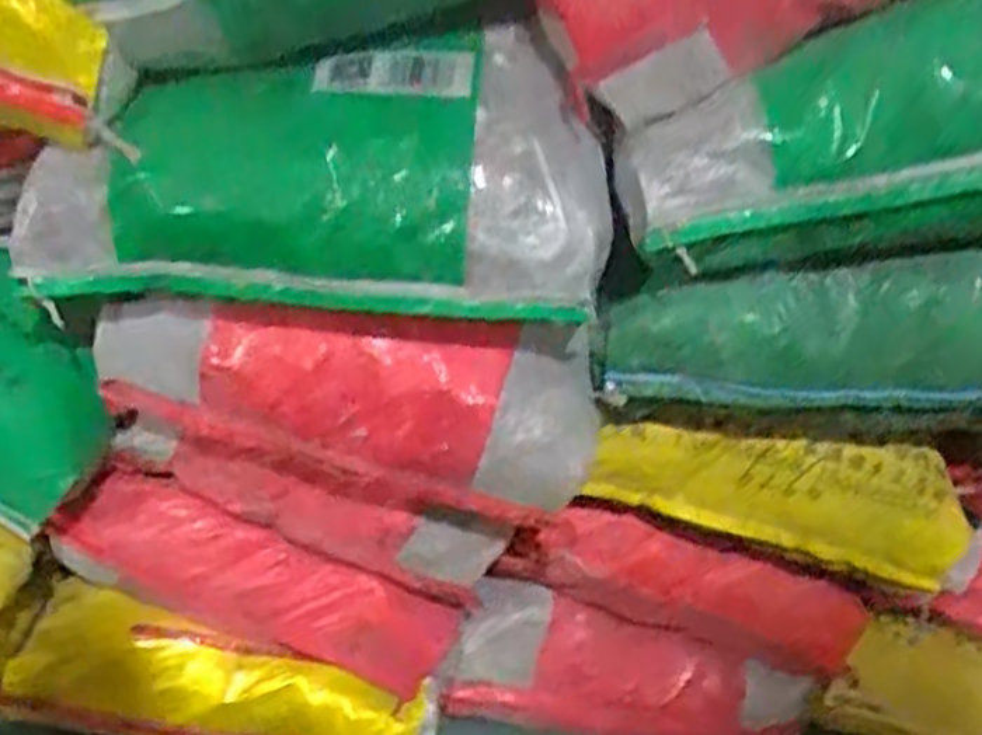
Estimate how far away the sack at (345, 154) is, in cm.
64.4
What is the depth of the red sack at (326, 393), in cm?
71.3
